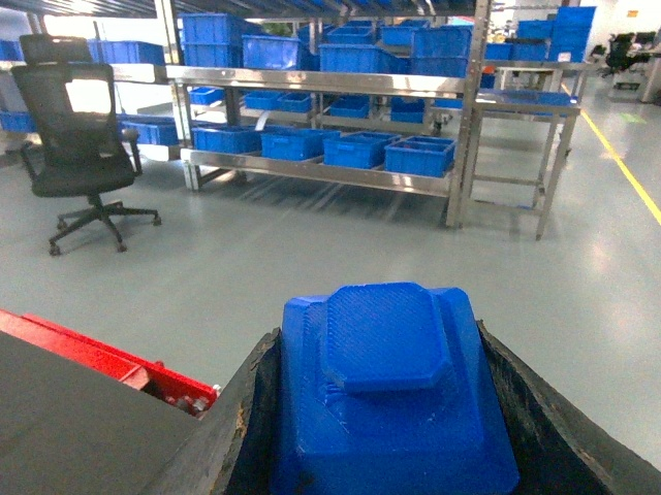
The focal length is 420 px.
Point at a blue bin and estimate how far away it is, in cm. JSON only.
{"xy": [388, 404], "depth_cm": 7.2}
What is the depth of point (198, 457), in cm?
6.2
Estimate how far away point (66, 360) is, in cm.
48.2
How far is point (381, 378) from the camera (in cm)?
7.0
